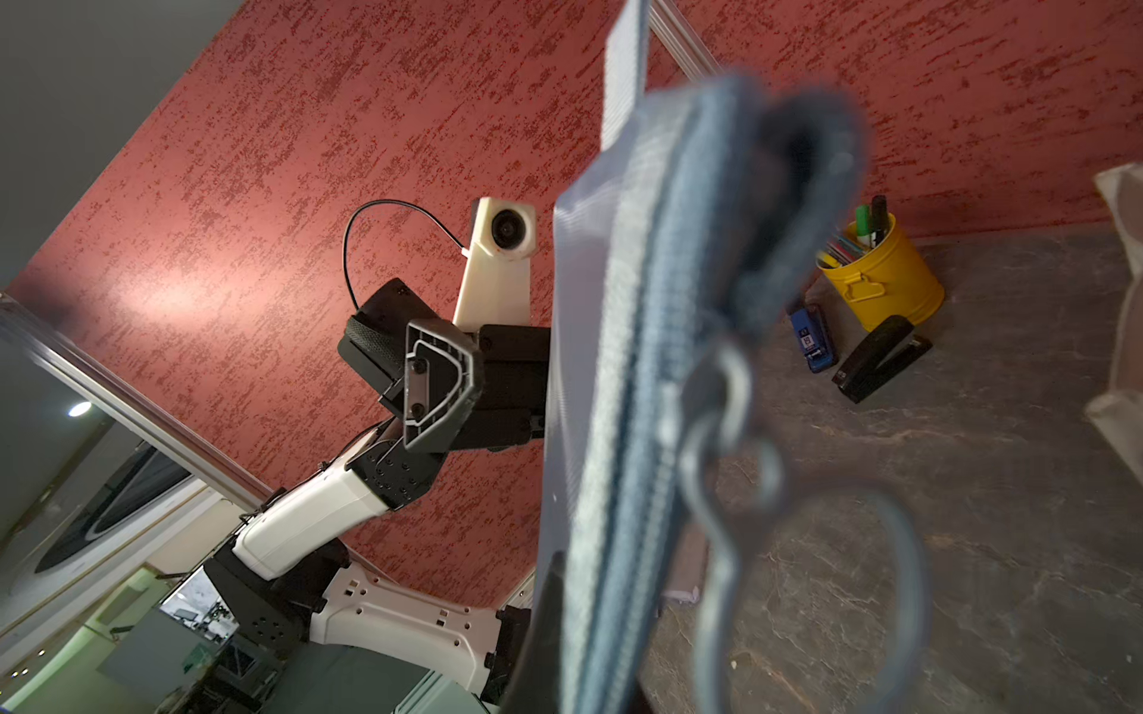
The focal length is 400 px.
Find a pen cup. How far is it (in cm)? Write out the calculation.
Position in the image: (887, 284)
Edges: (866, 253), (919, 324)
Size in the image = √((919 − 866)² + (324 − 253)²) = 89 px
Actual size ≈ 11.3 cm
Distance from the camera = focal length × actual size / size in the image = 400 × 11.3 / 89 = 50.8 cm
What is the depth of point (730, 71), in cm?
65.4
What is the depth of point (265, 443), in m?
0.704
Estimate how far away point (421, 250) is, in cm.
68.5
